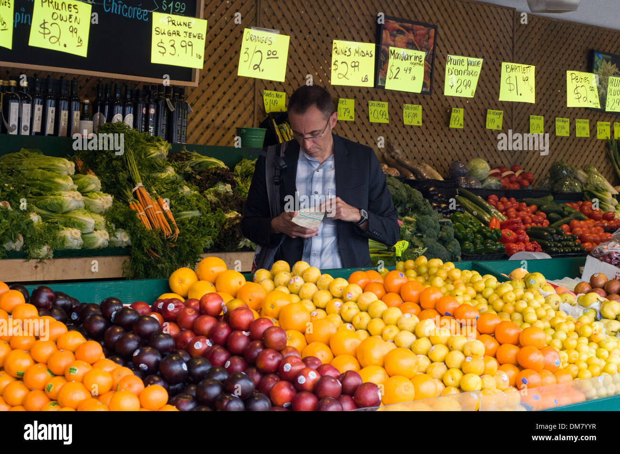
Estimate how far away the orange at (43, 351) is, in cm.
157.3
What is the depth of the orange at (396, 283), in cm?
240.2
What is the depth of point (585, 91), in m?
4.527
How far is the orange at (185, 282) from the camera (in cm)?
227.3
